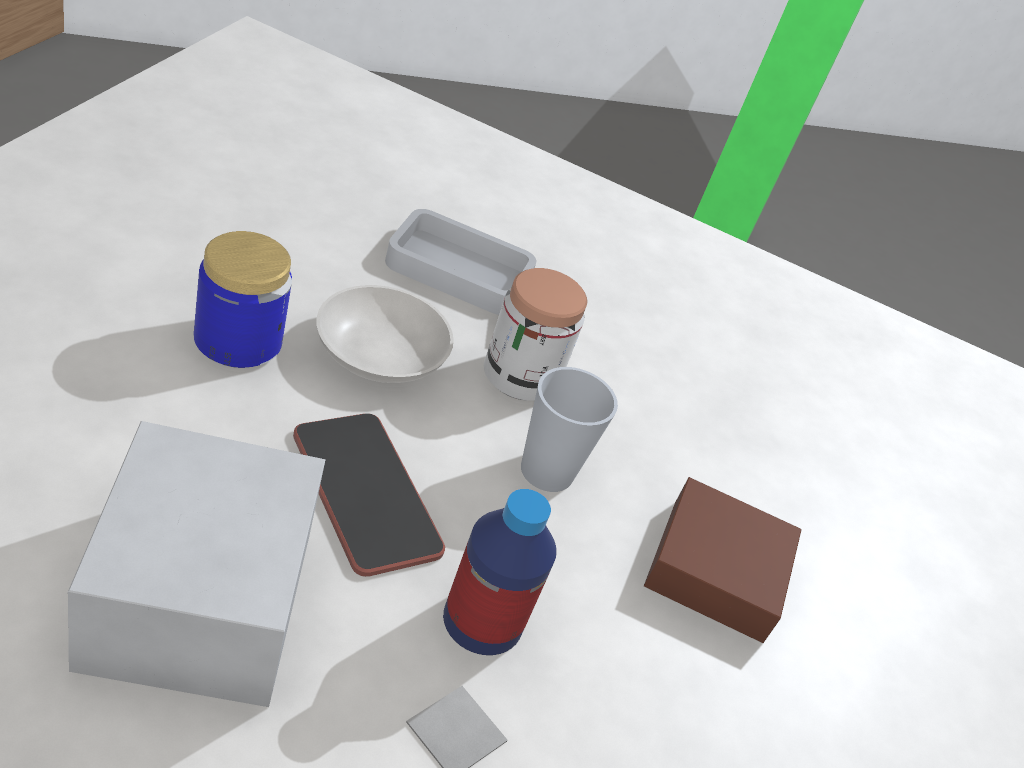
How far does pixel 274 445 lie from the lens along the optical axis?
896mm

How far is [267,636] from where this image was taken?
67.5cm

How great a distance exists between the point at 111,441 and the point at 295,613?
0.208 metres

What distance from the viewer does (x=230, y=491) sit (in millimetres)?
738

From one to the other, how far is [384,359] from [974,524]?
0.574 metres

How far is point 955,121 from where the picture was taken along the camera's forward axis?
4.031 metres

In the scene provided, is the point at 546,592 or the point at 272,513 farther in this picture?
the point at 546,592

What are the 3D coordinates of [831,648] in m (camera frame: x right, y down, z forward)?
(0.256, 0.212, 0.889)

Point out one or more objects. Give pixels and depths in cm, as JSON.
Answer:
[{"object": "jar", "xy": [242, 299], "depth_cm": 89.4}, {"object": "cup", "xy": [562, 436], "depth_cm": 88.3}]

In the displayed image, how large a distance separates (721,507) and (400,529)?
26.9 cm

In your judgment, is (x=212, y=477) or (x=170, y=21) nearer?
(x=212, y=477)

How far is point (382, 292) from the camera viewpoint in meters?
1.032

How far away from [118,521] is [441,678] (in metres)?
0.245

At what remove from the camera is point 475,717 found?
2.492 feet

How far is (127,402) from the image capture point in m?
0.889

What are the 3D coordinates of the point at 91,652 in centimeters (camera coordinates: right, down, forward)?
(-26.3, 16.8, 69.5)

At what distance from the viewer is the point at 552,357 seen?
38.29 inches

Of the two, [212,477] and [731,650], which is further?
[731,650]
